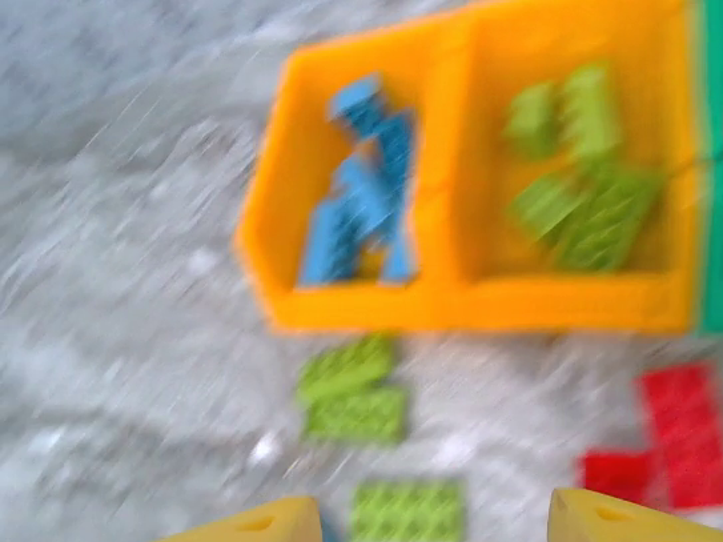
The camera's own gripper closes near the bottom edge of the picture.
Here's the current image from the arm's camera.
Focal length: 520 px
**find the forward offset of the lime green lego at (368, 416) from the fingertips along the gripper's pointing direction**
18.3 centimetres more.

**Robot, how far are your fingertips from the blue lego at (356, 105)?**
About 30.4 centimetres from the blue lego at (356, 105).

**How far should the end effector advance along its axis to be level with the lime green plastic brick at (406, 513)?**
13.9 centimetres forward.

**I want to know how far the orange rectangular plastic bin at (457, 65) is from the camera.**
I'd estimate 28.0 centimetres.

**Does the direction the gripper faces take it within 5 centimetres of the orange rectangular plastic bin? Write 1 for yes and 0 for no.**
0

**Before grasping the lime green lego at (368, 416), does the gripper need to go left? Write 1 for yes and 0 for no.**
1

